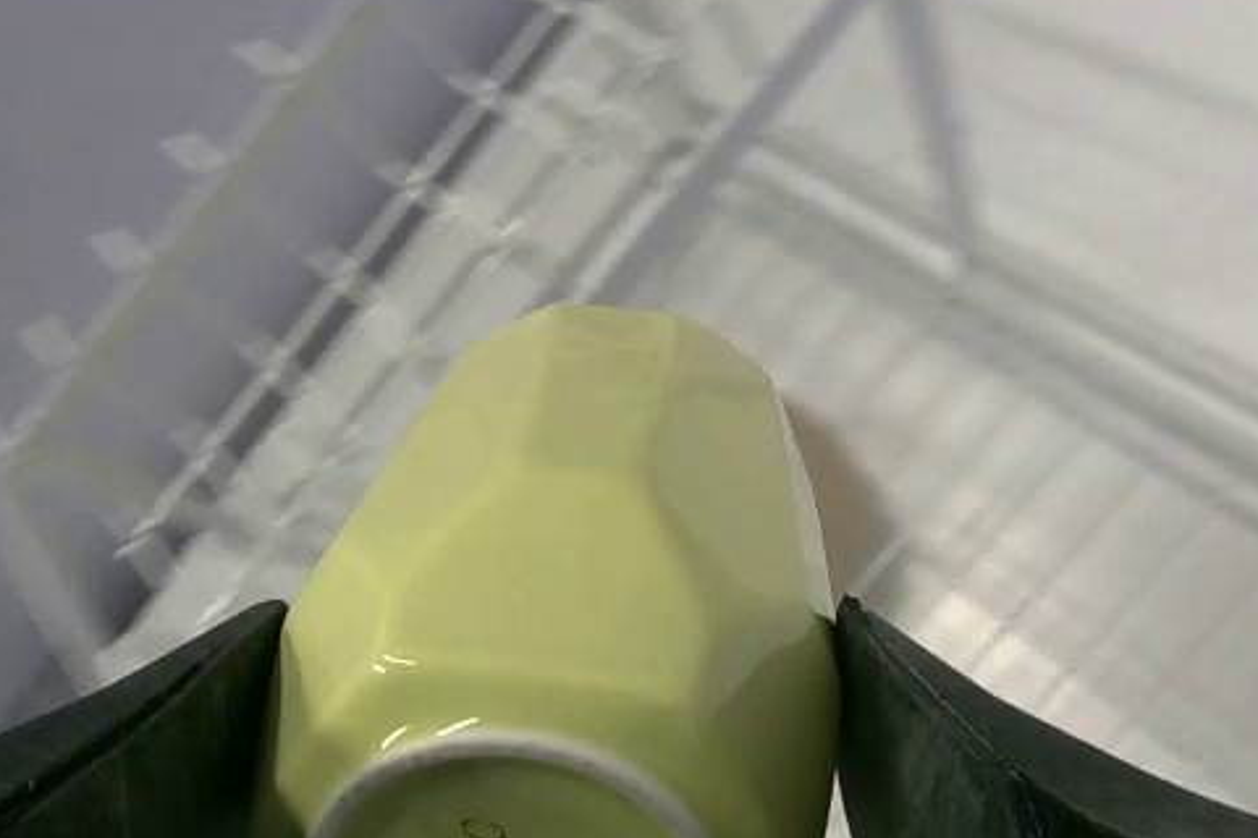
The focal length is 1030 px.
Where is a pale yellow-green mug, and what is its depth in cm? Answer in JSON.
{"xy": [549, 802], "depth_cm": 10.6}
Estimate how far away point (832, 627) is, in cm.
13.8
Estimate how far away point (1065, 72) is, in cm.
47.7
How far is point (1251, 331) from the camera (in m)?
0.41
